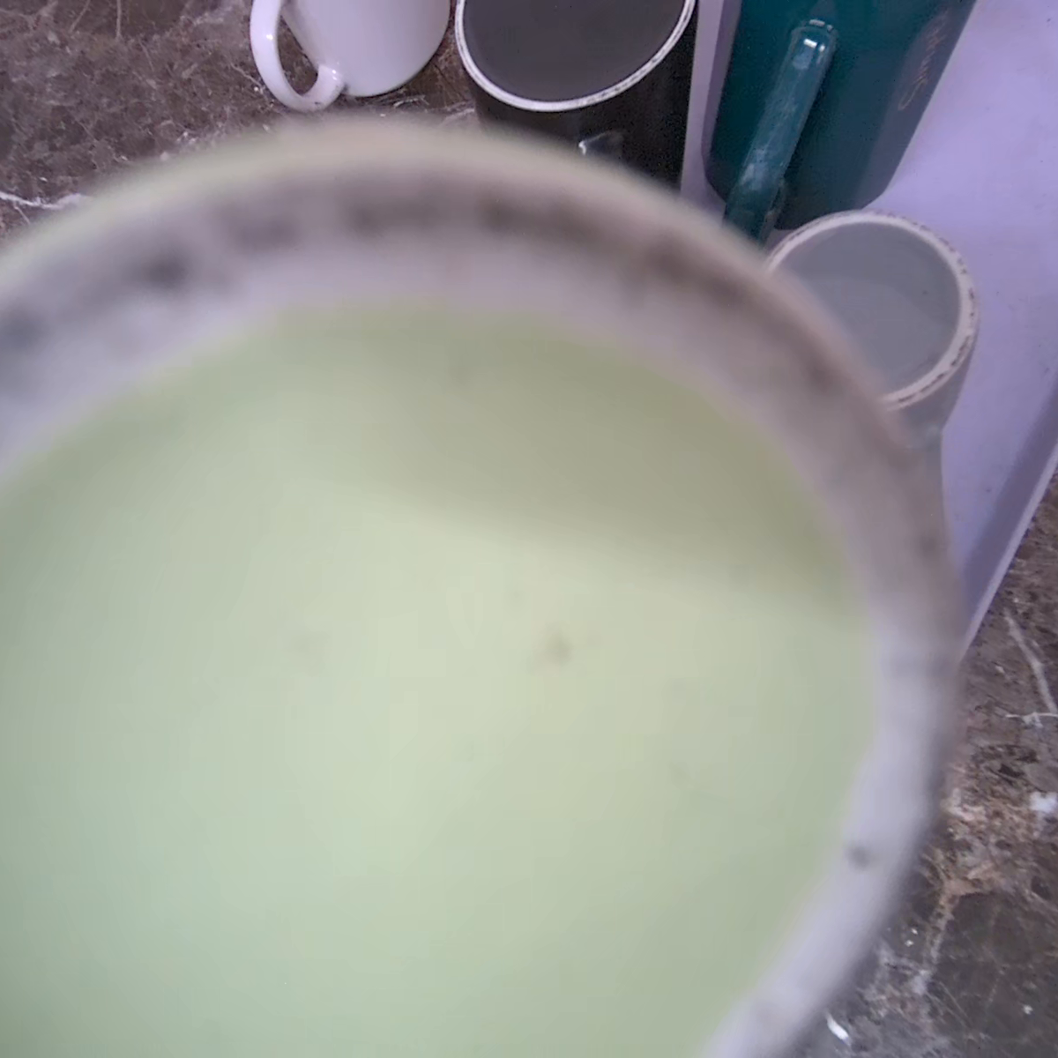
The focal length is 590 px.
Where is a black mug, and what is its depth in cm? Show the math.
Position in the image: (576, 68)
Endpoints: (473, 94), (689, 94)
Apparent span = 689 - 473 = 216 px
Real span ≈ 7.2 cm
Distance from the camera = focal length × real span / apparent span = 590 × 7.2 / 216 = 19.7 cm
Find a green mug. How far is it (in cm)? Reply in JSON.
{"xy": [834, 68], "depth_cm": 18.8}
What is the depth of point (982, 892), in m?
0.21
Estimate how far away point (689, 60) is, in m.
0.20
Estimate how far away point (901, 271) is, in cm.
14.8
